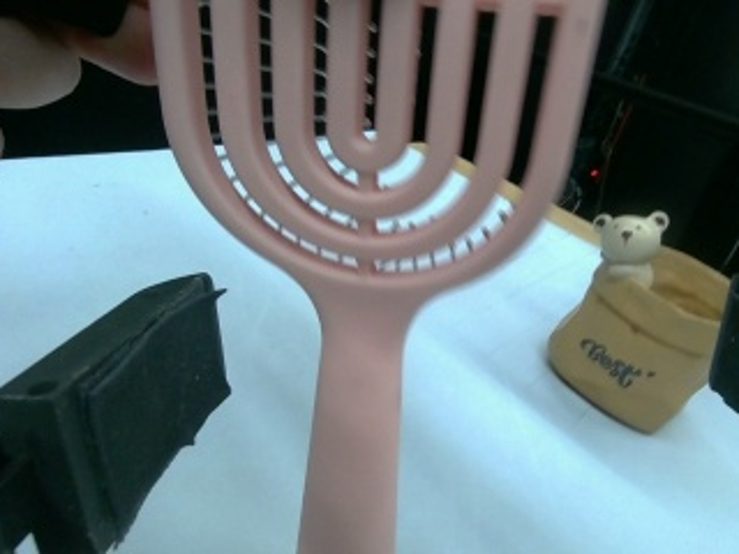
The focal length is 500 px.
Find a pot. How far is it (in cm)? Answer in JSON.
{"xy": [638, 356], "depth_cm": 24.8}
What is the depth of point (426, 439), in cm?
23.3
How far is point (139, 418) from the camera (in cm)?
6.6
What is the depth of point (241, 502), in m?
0.189
